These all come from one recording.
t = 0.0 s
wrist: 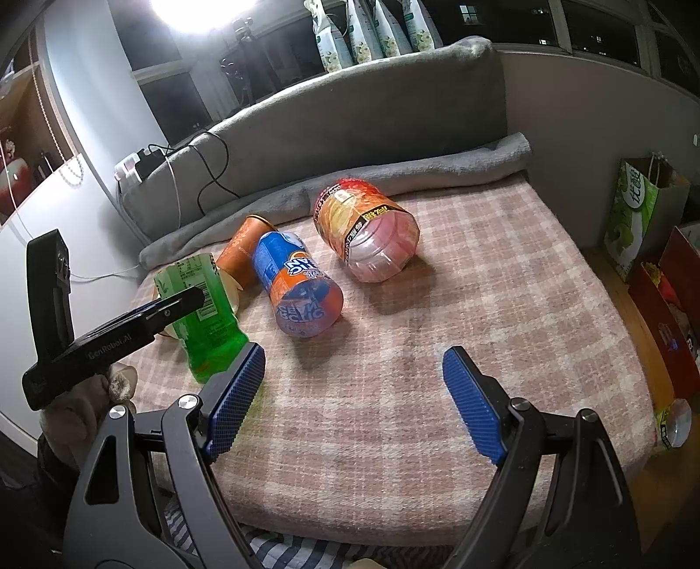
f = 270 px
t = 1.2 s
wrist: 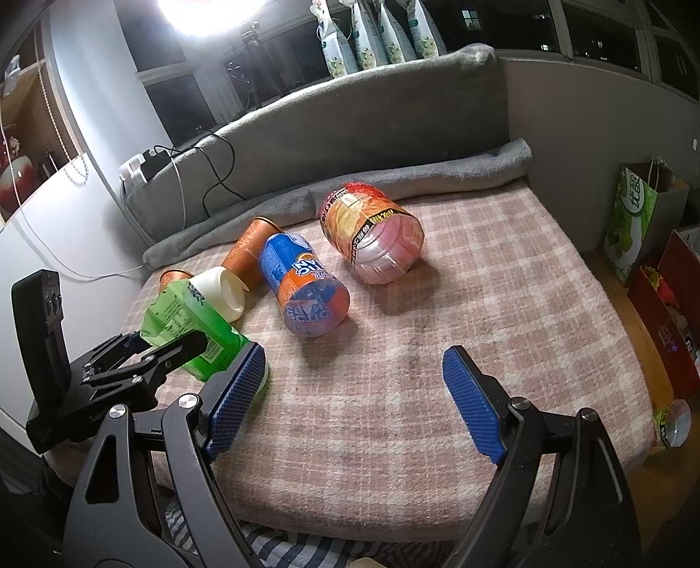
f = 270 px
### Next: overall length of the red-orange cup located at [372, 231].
Roughly 11.5 centimeters.

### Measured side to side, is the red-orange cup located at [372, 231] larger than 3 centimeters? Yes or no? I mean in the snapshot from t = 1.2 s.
Yes.

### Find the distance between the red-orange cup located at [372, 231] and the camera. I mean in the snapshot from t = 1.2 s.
Roughly 23.6 centimeters.

